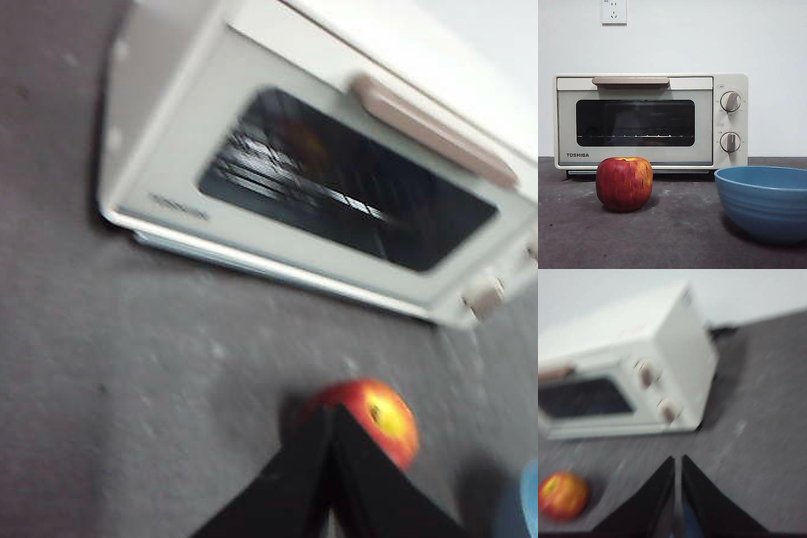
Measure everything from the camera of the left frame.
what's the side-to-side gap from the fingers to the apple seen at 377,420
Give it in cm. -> 2.8 to the right
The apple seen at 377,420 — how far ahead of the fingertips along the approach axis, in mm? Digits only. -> 182
